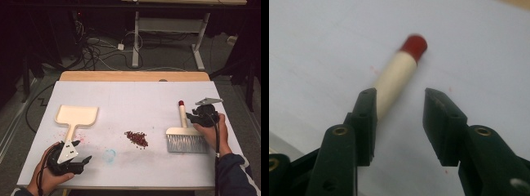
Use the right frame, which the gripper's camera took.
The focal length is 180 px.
Give me the range from the camera to the handle located at (x=395, y=80).
[1] 14.5 cm
[2] 10.3 cm
1
Give me the range from the camera to the surface at (x=461, y=41).
[1] 11.7 cm
[2] 20.0 cm
[3] 34.1 cm
[4] 6.9 cm
2
Give me the range from the camera to the surface at (x=364, y=147).
[1] 7.8 cm
[2] 3.9 cm
[3] 1.0 cm
[4] 1.9 cm
1
